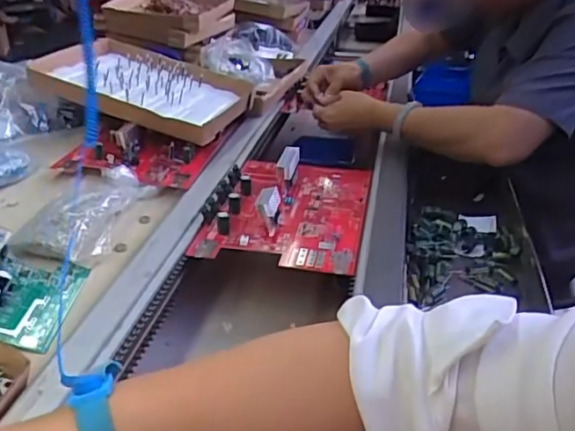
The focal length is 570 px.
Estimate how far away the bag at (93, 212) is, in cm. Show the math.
Edge pixels: (32, 254), (125, 168)
Actual size: about 15.5 cm
Size in pixels = sqrt((125 - 32)^2 + (254 - 168)^2) = 127 px
Distance = focal length * actual size / size in pixels = 570 * 15.5 / 127 = 69.6 cm
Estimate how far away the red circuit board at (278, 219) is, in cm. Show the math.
Edge pixels: (188, 246), (356, 265)
Actual size: about 22.5 cm
Size in pixels = sqrt((356 - 188)^2 + (265 - 246)^2) = 169 px
Distance = focal length * actual size / size in pixels = 570 * 22.5 / 169 = 75.9 cm
